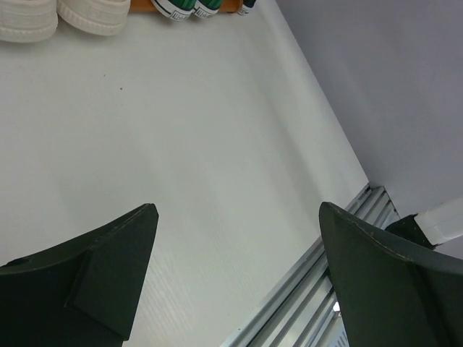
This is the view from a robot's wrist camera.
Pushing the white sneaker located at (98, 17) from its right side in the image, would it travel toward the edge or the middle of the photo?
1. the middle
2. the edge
2. the edge
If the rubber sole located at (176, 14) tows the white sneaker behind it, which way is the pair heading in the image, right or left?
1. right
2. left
1. right
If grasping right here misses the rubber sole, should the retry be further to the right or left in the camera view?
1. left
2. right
1. left
